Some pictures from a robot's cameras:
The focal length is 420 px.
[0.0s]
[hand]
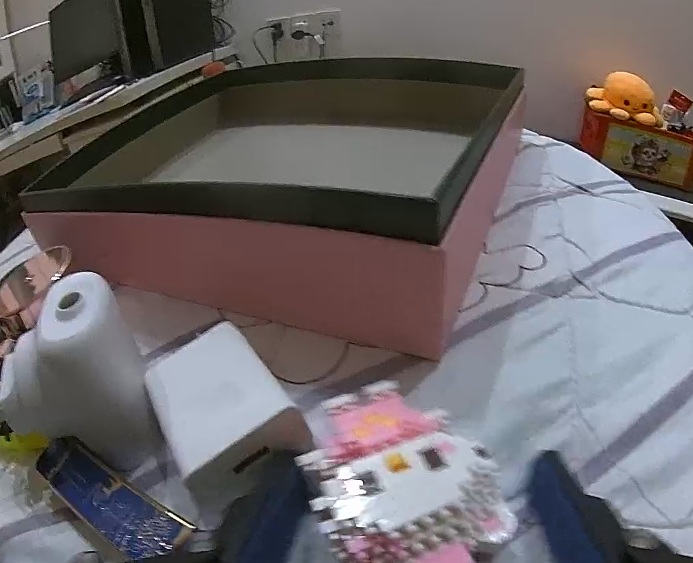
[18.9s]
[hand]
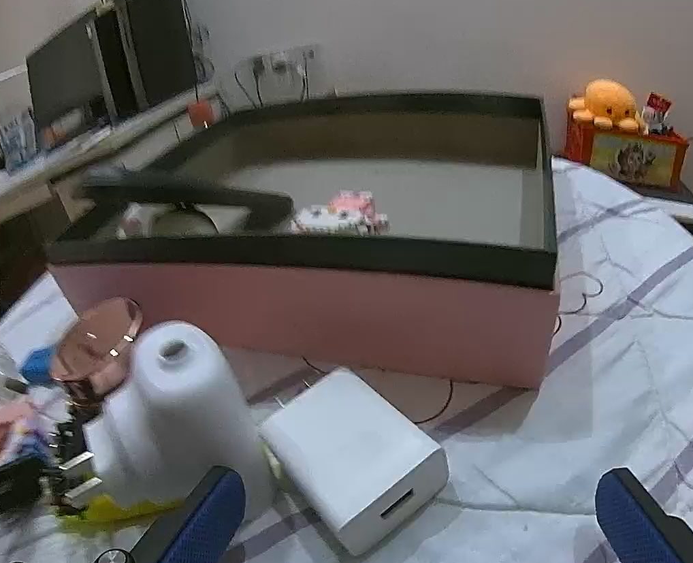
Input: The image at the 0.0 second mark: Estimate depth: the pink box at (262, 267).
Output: That's 14.4cm.
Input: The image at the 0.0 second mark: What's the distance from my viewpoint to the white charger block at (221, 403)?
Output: It's roughly 11.0cm from the lens.
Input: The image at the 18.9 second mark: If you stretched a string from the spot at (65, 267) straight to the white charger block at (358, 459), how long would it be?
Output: I'd say 20.8cm.
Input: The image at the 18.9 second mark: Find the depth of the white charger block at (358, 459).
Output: Roughly 10.8cm.
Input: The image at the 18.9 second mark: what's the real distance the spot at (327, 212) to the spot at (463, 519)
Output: approx 15.5cm
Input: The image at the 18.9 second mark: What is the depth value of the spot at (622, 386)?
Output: Roughly 12.7cm.
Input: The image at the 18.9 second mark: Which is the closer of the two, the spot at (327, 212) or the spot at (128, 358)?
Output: The spot at (128, 358), I think.
